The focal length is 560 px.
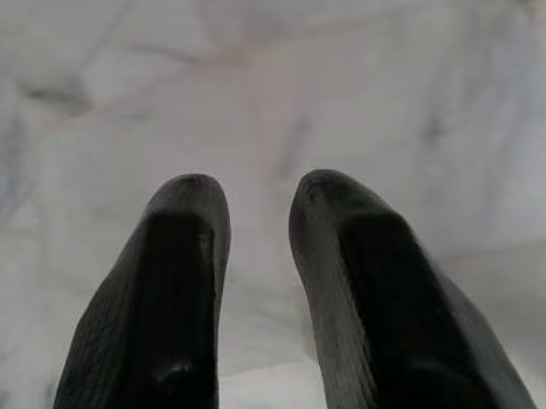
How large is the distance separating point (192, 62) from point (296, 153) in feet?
0.668

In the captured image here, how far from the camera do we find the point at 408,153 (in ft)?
2.437

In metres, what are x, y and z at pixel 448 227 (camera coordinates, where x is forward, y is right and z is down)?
(0.719, 0.215, 0.027)

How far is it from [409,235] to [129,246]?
0.039 m

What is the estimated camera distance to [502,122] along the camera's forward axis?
731 millimetres

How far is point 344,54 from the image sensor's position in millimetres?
779

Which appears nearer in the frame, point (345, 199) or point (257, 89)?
point (345, 199)

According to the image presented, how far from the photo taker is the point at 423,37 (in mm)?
773

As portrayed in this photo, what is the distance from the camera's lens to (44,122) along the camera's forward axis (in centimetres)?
79.4

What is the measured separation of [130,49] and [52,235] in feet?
0.972

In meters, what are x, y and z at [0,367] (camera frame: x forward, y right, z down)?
(0.781, -0.390, 0.234)

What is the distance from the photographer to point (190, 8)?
794 mm

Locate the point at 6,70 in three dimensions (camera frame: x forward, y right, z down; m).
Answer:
(0.804, -0.411, -0.205)

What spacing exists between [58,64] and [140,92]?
13.9 centimetres

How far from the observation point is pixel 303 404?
718mm

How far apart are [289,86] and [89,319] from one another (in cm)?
73.5

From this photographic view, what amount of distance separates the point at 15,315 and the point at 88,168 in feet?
0.770

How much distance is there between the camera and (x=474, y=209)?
0.718 metres

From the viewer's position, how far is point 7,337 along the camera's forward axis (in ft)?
2.566

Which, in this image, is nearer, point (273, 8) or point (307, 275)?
point (307, 275)
